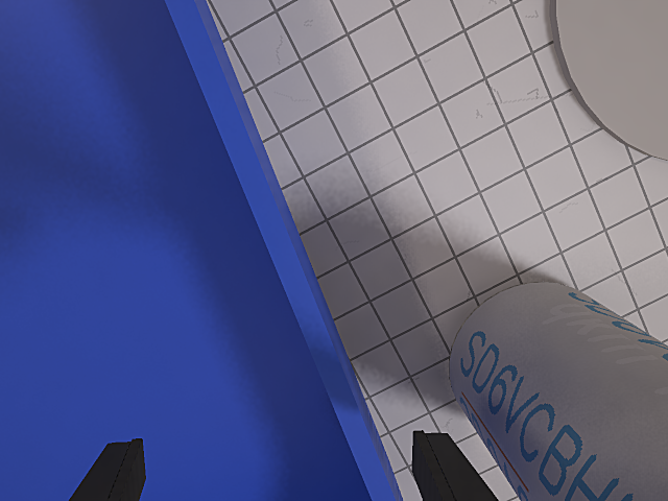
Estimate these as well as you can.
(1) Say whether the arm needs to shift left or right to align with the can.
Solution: Hmm, right.
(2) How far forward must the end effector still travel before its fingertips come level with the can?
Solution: The can: 1.0in.
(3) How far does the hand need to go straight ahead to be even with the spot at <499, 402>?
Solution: About 1.9in along the axis.
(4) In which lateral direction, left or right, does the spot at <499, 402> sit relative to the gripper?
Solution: The spot at <499, 402>? right.
